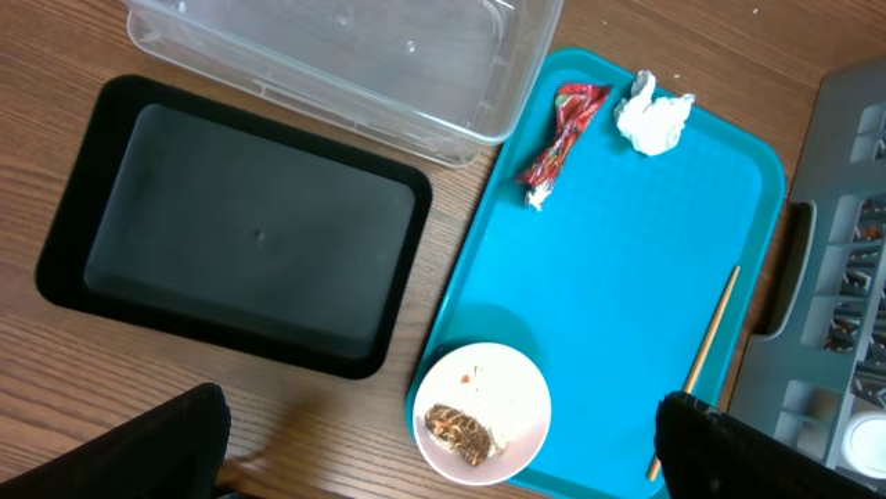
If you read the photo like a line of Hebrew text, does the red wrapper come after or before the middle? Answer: before
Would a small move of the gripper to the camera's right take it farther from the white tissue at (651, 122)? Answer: no
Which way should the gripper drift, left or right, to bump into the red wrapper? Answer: right
